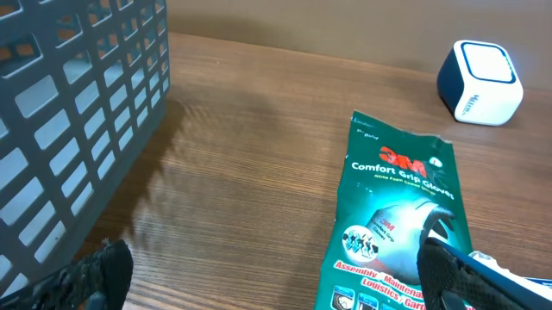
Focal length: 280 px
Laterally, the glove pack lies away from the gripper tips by 119mm to the right.
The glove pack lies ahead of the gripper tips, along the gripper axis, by 142mm.
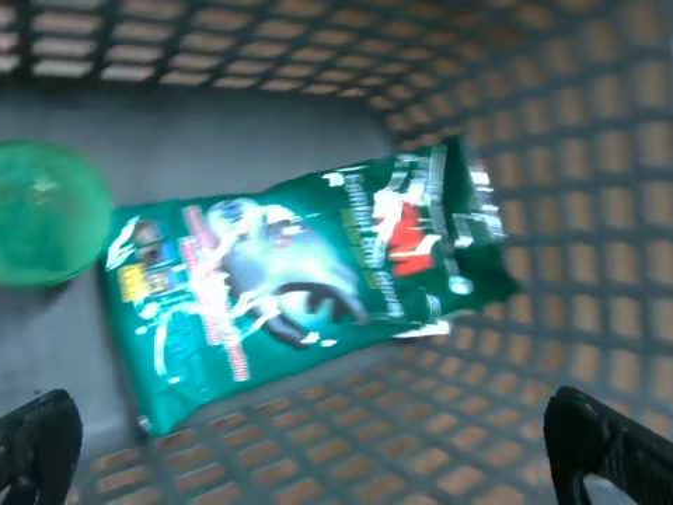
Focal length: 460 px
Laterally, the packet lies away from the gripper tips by 10mm to the left.
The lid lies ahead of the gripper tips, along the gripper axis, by 112mm.
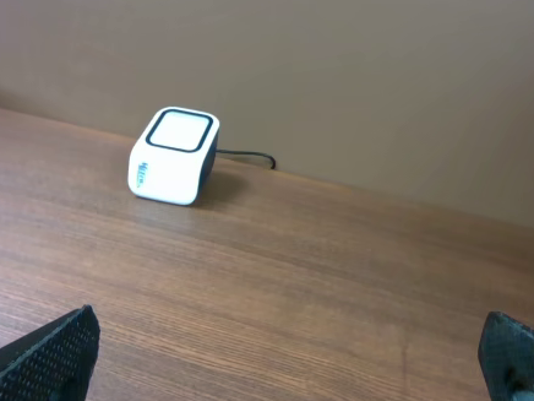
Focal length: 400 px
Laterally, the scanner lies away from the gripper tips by 140mm to the left.
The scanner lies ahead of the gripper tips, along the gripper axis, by 379mm.
